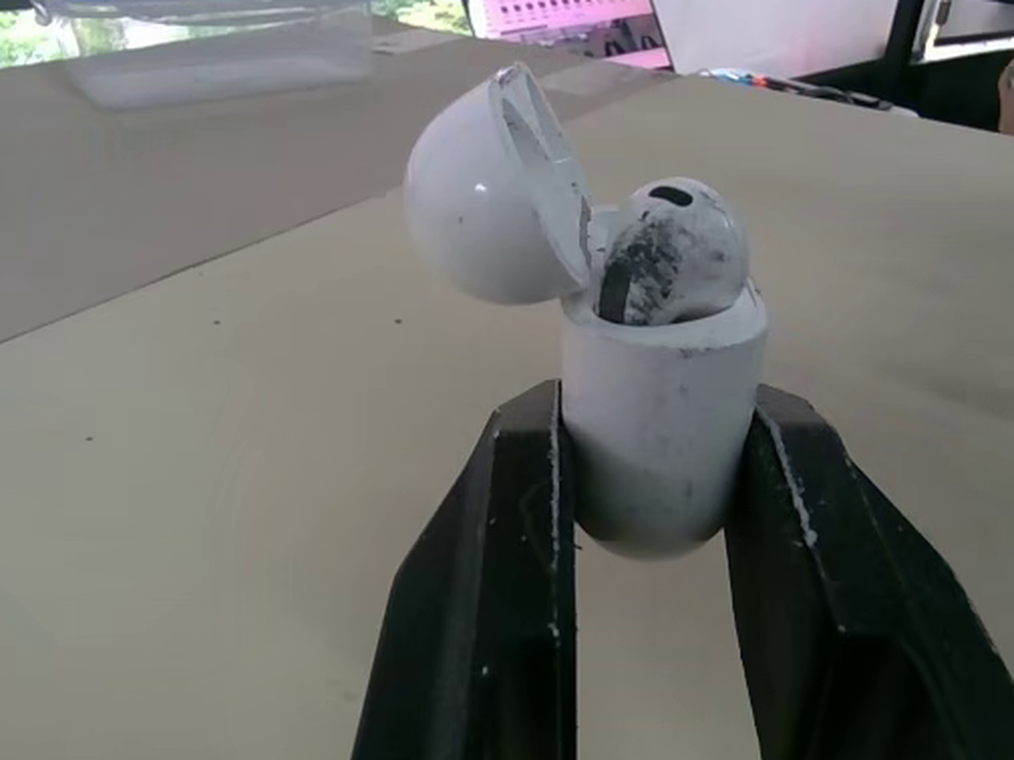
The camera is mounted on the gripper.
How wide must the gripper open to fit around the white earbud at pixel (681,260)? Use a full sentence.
The real width of the white earbud at pixel (681,260) is roughly 0.5 inches.
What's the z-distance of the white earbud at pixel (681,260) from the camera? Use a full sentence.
In this image, the depth of the white earbud at pixel (681,260) is roughly 2.8 inches.
